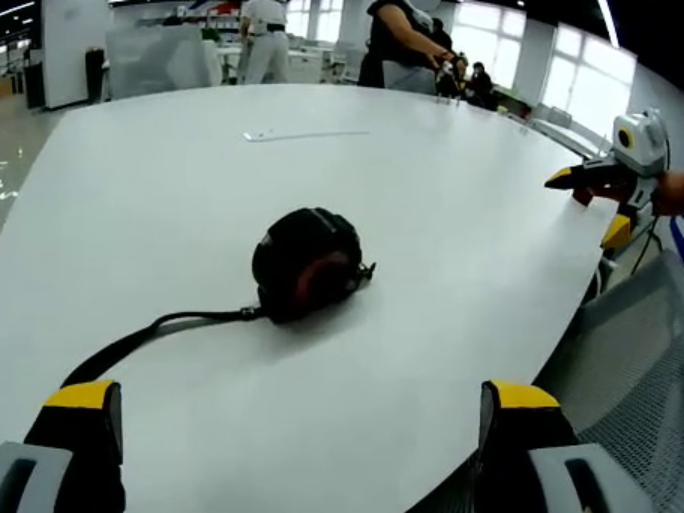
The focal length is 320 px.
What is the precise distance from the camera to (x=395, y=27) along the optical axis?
1.31m

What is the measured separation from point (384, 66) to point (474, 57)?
5.37m

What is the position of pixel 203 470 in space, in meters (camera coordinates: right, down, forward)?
(-0.083, 0.137, 0.152)

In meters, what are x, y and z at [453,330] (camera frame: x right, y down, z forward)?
(0.108, 0.072, 0.287)

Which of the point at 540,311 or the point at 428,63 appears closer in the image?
the point at 540,311

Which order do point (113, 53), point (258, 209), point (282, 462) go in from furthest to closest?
point (113, 53) → point (258, 209) → point (282, 462)

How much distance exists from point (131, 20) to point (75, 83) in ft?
8.02

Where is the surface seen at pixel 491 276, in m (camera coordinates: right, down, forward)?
(0.185, 0.026, 0.363)

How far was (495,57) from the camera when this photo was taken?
187.42 inches

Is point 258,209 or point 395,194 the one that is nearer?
point 258,209

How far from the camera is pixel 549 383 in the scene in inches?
10.27

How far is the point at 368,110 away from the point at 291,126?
37.7 cm

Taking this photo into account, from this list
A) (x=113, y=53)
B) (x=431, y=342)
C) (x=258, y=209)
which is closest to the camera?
(x=431, y=342)

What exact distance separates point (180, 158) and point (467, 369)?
514 mm

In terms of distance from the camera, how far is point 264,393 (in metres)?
0.21

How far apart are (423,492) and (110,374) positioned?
0.24 metres

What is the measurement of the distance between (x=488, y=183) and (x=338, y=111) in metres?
0.49

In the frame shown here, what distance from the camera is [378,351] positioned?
0.26 m

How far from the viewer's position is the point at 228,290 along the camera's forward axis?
275mm

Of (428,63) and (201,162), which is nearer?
(201,162)

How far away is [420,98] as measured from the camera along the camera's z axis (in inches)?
55.81

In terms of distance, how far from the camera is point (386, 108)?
101.2 cm

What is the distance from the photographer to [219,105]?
763 mm
